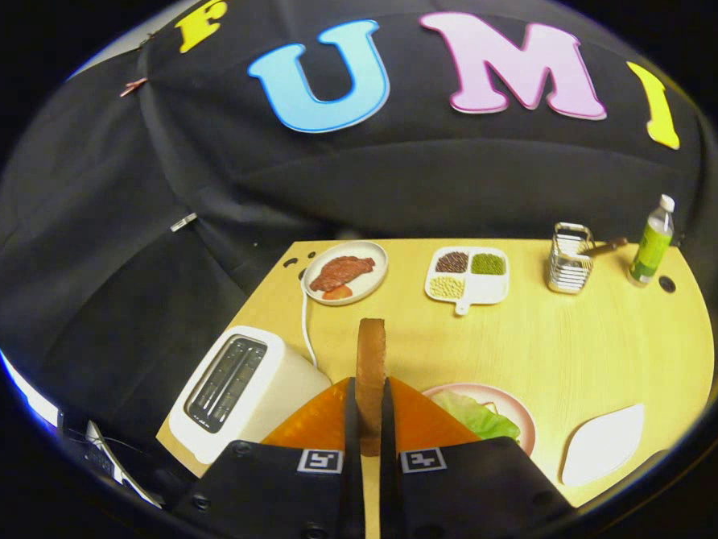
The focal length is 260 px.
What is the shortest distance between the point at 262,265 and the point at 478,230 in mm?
787

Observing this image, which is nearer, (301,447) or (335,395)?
(301,447)

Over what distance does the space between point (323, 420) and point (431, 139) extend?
1.903ft

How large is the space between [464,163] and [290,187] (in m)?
0.47

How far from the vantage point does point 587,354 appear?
26.7 cm

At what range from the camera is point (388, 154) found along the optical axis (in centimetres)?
54.7

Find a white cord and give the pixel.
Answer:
[307, 328]

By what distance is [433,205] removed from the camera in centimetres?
60.5

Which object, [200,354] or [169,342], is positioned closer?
[169,342]

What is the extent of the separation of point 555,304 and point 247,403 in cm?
49.1

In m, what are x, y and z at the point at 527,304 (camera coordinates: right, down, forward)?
(0.294, 0.070, 0.391)

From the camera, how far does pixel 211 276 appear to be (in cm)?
90.8

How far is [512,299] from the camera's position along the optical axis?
41.4 cm

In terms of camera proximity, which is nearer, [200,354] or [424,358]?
[424,358]

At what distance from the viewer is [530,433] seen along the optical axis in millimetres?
205

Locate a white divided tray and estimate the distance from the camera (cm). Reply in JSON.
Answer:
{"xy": [468, 276], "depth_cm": 47.7}

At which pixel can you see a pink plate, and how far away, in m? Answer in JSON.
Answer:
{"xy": [510, 404], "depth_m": 0.247}

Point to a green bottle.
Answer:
(652, 243)

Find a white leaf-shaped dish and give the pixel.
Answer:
(603, 445)

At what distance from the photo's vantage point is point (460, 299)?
0.44 metres

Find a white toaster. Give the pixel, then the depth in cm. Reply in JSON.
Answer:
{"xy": [237, 387], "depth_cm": 24.2}

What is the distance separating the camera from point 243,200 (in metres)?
0.81

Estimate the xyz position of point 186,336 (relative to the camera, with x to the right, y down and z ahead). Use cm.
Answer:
(-64.4, 27.8, 79.8)
